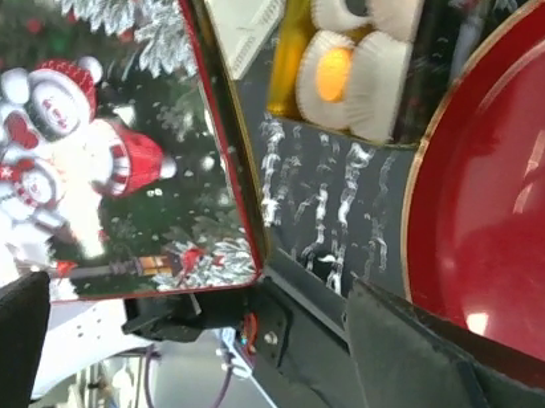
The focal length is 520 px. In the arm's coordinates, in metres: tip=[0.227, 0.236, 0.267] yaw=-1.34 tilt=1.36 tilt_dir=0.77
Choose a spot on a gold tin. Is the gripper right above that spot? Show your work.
Gold tin: at (295, 9)
Going straight down, the gripper lands: right of the image
Gap right in the image ~ -0.234 m
Gap up in the image ~ 0.245 m
Image right, in the arm's axes = (cos(yaw), sin(yaw)) = (cos(-1.34), sin(-1.34)) = (0.229, -0.973)
Image up, in the arm's axes = (-sin(yaw), cos(yaw)) = (0.973, 0.229)
Move = gap right * image right + gap up * image up = -0.234 * (0.229, -0.973) + 0.245 * (0.973, 0.229) = (0.185, 0.284) m
Goal = tip + move = (0.227, 0.236) + (0.185, 0.284) = (0.412, 0.520) m
Length of the move = sqrt(0.185**2 + 0.284**2) = 0.339 m
Lined up (within 0.02 m)? 0.339 >= 0.02, so no
